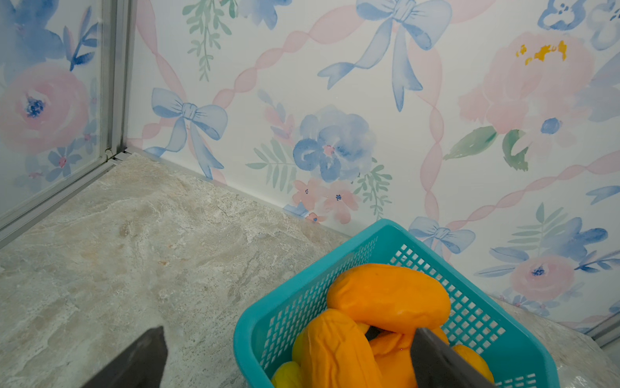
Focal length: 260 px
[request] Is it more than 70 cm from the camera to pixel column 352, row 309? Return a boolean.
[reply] False
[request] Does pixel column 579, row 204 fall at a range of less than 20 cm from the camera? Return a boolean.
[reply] False
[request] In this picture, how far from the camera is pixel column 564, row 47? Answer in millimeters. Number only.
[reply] 431
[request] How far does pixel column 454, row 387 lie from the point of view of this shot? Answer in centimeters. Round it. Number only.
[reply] 8
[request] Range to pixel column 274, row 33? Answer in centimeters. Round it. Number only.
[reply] 41
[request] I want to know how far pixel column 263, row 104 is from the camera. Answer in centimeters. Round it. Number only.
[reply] 46
